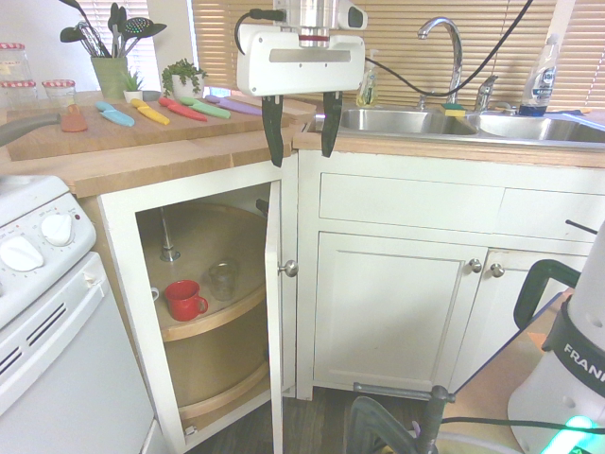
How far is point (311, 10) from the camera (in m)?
0.439
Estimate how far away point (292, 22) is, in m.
0.447
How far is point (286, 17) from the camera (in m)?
0.448
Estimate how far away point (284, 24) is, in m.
0.453
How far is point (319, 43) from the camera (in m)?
0.470
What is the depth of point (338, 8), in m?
0.458
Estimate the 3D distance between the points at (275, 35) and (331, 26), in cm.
7.2
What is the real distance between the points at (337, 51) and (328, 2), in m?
0.075
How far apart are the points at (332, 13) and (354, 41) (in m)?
0.072
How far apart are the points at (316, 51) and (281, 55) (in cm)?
5.6
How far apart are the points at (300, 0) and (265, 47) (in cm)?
6.7
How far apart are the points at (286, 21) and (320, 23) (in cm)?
4.1
